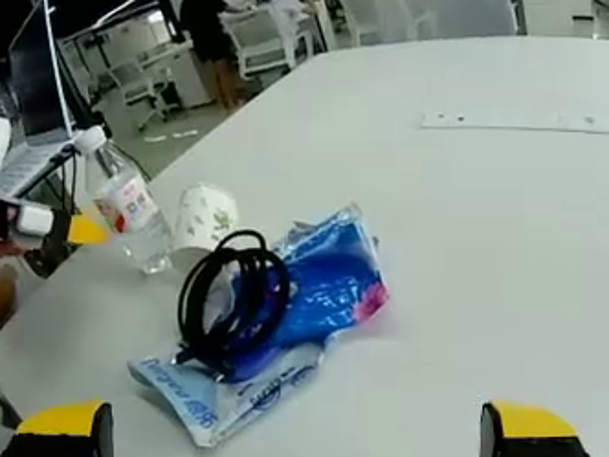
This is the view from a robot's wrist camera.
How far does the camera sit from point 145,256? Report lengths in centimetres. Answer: About 40.9 cm
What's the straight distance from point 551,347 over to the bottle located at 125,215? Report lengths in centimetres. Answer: About 40.1 cm
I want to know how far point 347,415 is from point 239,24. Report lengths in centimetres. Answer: About 313.8 cm
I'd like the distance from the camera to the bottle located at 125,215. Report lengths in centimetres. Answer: About 37.5 cm
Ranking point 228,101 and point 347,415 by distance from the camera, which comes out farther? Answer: Point 228,101
